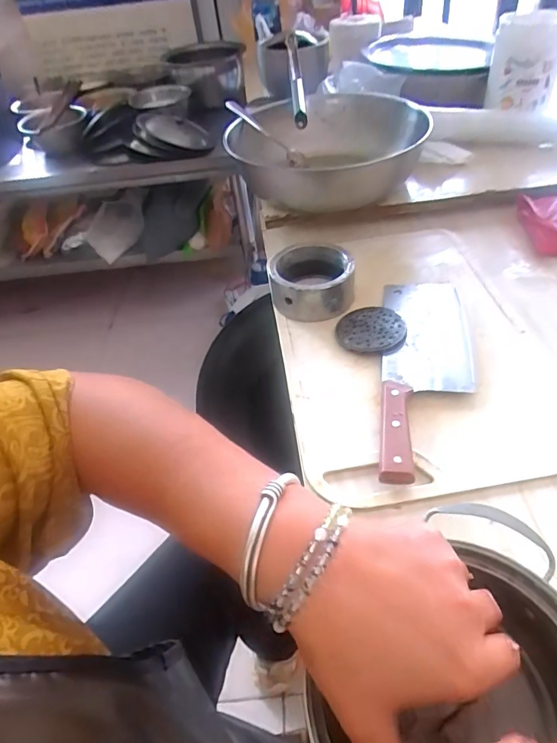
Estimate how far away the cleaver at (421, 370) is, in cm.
49.7
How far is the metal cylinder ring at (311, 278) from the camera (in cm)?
58.9
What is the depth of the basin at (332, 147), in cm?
74.8
